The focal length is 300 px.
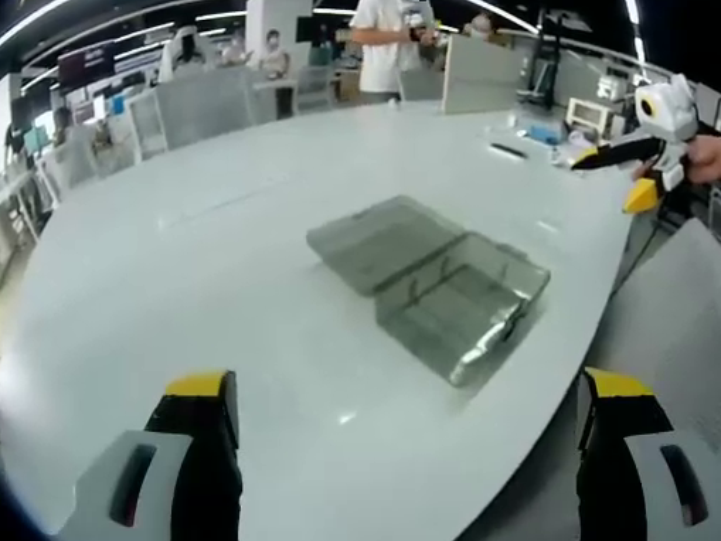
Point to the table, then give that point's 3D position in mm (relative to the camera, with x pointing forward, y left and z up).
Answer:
(194,271), at (374, 232, -5)

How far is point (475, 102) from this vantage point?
1184mm

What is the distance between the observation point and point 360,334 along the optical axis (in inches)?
11.69

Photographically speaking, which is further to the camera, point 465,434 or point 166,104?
point 166,104

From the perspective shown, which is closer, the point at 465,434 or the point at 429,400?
the point at 465,434

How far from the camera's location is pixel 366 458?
20.2cm

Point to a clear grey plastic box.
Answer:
[428, 282]

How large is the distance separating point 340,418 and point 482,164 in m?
0.64

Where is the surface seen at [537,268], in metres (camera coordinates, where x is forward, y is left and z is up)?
(0.291, -0.194, 0.000)

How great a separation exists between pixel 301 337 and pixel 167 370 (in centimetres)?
15.5

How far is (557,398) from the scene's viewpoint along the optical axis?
21.7 centimetres

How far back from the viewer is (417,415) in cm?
22.7

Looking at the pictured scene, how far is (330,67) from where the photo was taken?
272.2cm

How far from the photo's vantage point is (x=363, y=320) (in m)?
0.31

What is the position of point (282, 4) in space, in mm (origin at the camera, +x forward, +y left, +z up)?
(3445, 1543, 4329)

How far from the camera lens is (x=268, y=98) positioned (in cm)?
252.3

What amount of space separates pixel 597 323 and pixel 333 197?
0.45 metres

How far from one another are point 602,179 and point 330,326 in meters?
0.85
